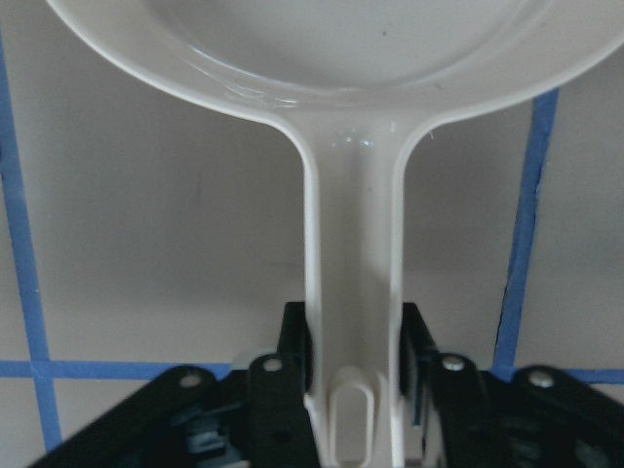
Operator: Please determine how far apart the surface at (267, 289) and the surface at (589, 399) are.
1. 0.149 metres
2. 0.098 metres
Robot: 1
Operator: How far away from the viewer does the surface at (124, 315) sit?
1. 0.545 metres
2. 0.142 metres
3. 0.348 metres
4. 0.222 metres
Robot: 4
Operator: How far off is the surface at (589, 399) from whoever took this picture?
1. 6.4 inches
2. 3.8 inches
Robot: 2
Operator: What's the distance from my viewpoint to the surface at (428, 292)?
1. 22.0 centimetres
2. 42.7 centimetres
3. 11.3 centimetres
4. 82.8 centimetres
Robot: 1
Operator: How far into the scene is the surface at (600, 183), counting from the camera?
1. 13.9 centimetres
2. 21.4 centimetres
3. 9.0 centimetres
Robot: 2
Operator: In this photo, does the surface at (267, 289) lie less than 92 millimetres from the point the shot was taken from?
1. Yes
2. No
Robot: 2
